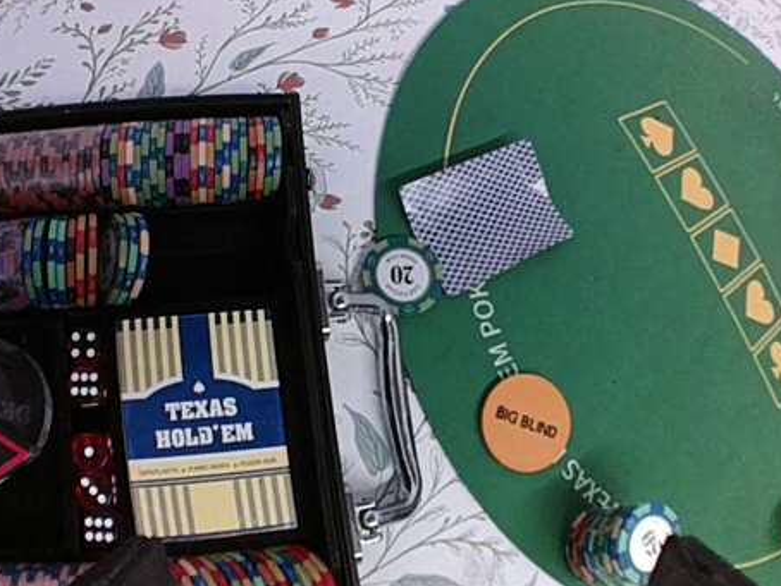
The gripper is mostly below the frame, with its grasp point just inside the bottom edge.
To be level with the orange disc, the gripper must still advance 0.162 meters.
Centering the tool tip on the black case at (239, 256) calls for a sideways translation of 0.076 meters left.
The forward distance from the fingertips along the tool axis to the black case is 0.168 meters.
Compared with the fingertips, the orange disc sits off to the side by 0.057 meters right.
